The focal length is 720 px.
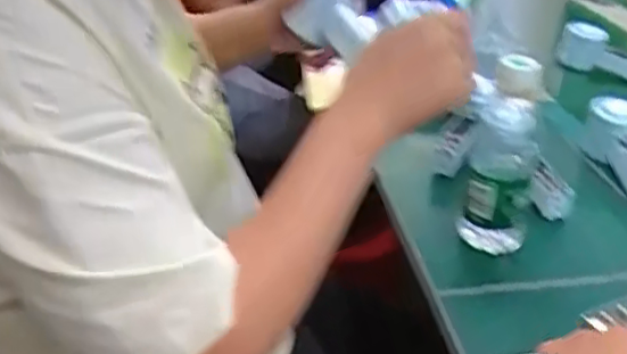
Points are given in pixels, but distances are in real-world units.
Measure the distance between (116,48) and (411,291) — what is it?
72.0 cm

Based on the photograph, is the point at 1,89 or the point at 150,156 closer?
the point at 1,89

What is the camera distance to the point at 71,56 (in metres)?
0.43

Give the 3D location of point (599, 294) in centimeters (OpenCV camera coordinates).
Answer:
(25.5, 10.5, 63.4)

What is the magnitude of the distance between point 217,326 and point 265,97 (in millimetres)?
998

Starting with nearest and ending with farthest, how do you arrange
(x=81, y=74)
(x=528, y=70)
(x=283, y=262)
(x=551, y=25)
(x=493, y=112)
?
(x=81, y=74), (x=283, y=262), (x=528, y=70), (x=493, y=112), (x=551, y=25)

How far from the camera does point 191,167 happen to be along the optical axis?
0.71 metres

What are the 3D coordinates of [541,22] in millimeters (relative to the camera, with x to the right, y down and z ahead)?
(333, -227, 1047)

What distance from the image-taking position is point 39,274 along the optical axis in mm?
424

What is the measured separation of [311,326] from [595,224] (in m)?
0.43

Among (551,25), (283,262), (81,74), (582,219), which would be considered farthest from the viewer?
(551,25)

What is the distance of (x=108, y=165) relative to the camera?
0.43 metres

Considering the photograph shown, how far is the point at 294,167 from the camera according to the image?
1.705 ft

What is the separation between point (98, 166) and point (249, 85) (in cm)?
96.8

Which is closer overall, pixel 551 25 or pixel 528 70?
pixel 528 70

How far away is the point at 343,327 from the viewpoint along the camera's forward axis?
109.7cm

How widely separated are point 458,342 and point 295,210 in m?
0.24

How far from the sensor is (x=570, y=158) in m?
0.89

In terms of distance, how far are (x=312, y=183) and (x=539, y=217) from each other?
11.90 inches

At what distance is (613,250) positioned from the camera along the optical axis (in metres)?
0.92

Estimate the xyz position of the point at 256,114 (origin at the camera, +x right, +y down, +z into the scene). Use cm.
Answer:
(-11.4, -12.6, 146.1)

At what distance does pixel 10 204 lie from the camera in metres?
0.43

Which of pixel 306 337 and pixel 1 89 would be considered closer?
pixel 1 89
